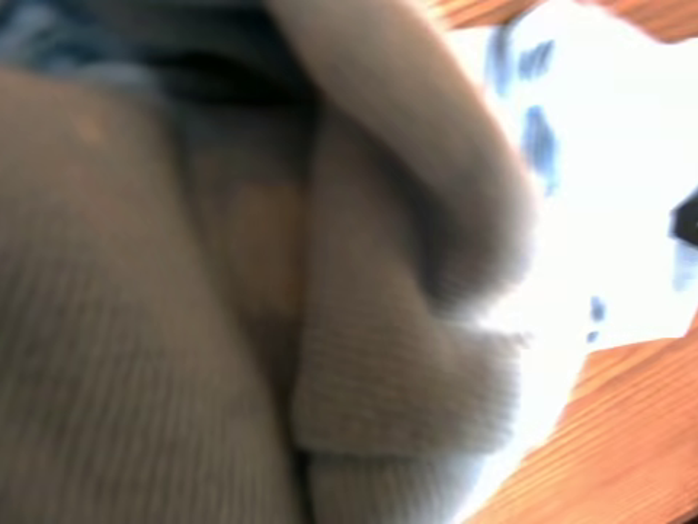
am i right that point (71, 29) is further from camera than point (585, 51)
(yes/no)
no
